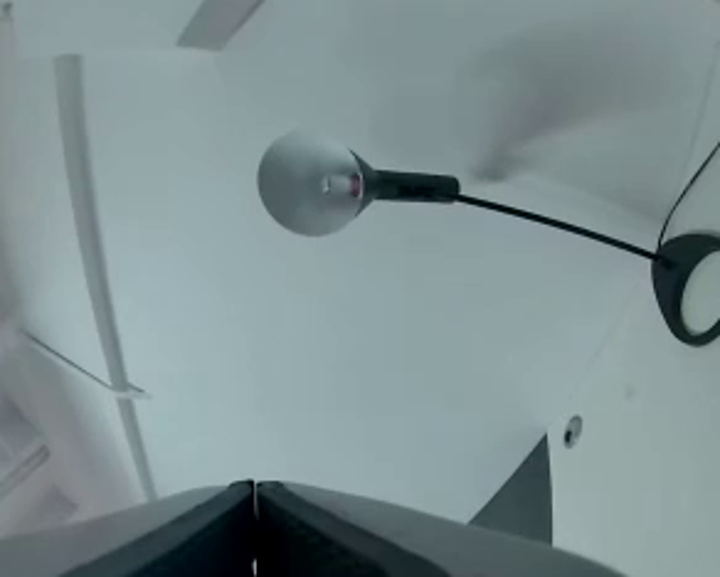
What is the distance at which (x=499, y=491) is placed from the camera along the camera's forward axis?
880mm

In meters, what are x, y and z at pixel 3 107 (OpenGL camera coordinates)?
(-1.019, 0.570, -0.721)

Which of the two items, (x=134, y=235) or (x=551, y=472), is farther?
(x=134, y=235)

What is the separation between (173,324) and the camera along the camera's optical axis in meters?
0.98

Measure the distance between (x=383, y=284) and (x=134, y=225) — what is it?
2.184 feet

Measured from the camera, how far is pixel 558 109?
0.53 metres

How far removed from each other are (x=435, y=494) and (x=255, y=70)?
3.613ft

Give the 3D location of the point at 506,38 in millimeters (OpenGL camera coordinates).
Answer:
(232, 363, -501)

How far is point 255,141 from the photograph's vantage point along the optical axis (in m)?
0.68

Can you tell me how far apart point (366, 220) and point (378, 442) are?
1.898 feet

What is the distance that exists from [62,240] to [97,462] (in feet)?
5.08

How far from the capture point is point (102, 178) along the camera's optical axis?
32.13 inches

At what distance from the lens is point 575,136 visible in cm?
54.1

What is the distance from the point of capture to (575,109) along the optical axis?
20.55 inches

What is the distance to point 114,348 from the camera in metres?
1.11

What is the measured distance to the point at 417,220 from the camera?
0.67 m

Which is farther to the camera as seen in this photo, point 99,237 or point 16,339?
point 16,339

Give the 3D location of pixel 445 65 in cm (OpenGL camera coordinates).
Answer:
(14.4, 34.1, -54.3)

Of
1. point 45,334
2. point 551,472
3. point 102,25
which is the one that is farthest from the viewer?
point 45,334

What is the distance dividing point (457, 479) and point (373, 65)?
0.94m

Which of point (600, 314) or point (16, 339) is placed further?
point (16, 339)

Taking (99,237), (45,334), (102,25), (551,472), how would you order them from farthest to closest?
(45,334) > (99,237) > (551,472) > (102,25)

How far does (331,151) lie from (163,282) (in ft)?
2.32
